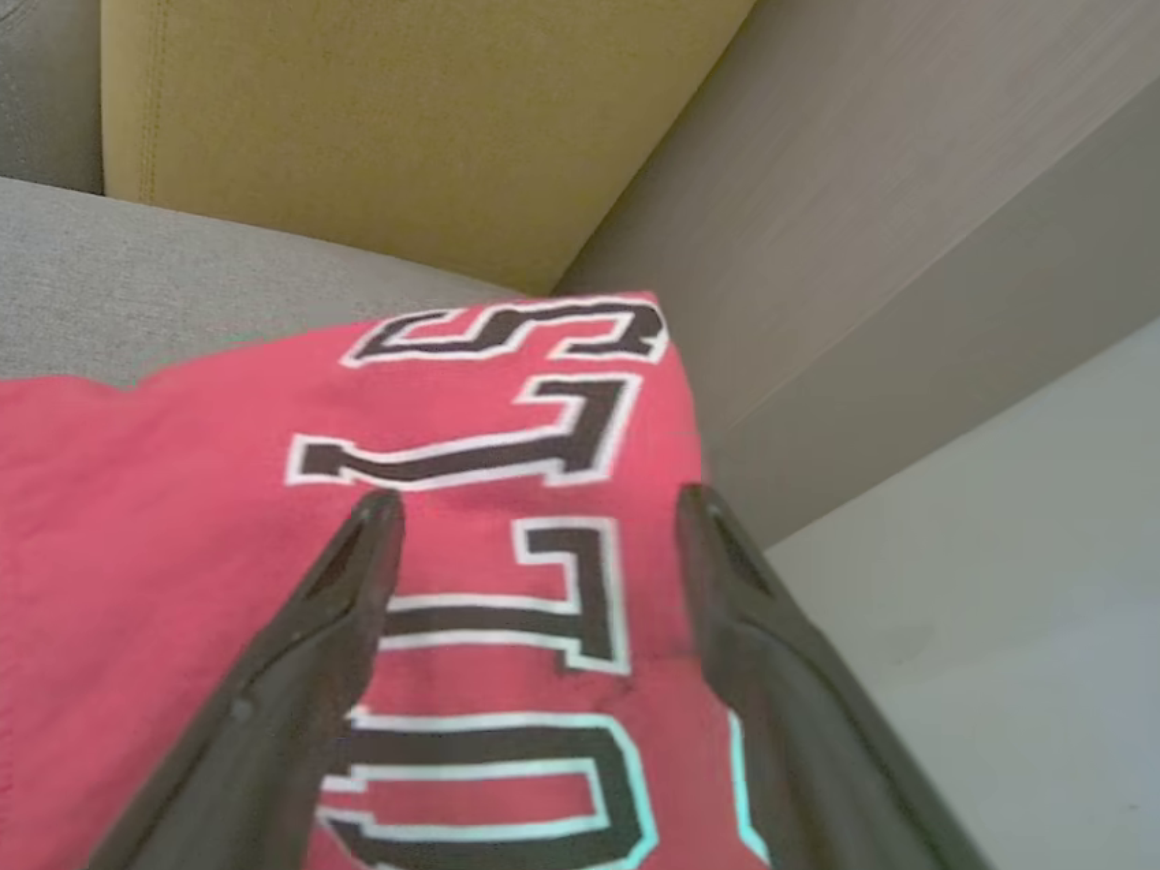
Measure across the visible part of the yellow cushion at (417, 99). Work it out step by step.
Actual span ~ 32.4 cm
Opposite edges: (103, 99), (686, 99)
Span in pixels = 686 - 103 = 583 px
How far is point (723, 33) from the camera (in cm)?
35.6
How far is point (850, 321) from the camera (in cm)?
34.2
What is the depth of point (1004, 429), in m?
0.354
